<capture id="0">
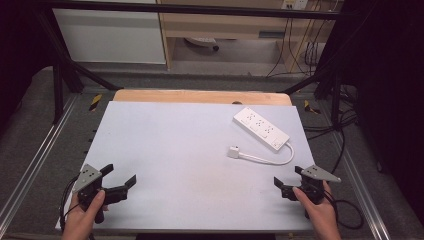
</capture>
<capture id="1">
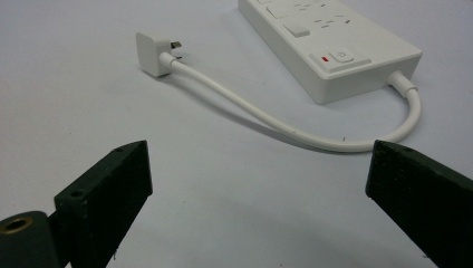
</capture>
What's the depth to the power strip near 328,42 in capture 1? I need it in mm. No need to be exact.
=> 203
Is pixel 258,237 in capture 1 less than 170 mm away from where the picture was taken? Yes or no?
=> Yes
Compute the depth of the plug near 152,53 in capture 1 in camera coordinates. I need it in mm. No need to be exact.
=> 217
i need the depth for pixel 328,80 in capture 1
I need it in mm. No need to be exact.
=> 174
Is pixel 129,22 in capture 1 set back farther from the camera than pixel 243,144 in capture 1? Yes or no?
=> Yes
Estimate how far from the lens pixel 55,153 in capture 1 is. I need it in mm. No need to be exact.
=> 176
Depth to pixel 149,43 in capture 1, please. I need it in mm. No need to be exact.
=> 213
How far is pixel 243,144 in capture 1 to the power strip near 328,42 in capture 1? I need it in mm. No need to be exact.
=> 117
